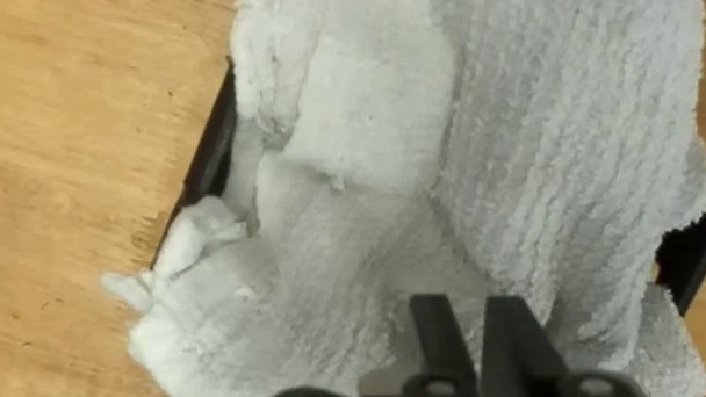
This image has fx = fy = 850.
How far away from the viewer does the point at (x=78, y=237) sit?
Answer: 35.4 cm
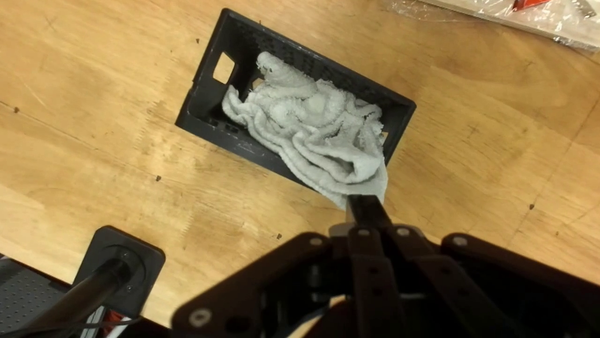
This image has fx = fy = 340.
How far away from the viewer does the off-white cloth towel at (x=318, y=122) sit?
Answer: 27.0 cm
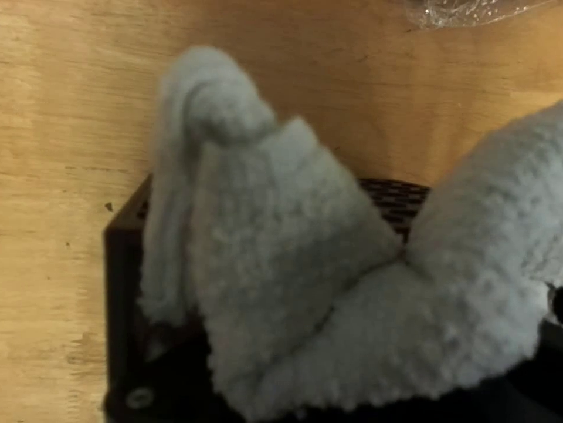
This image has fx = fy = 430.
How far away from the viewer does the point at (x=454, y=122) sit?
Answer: 24.8 cm
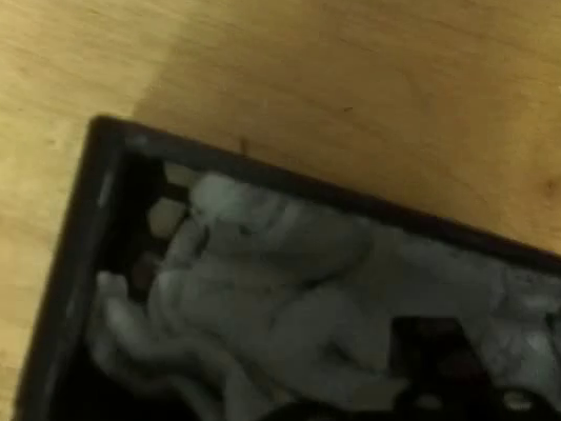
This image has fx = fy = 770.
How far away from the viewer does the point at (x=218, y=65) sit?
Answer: 24.9 cm
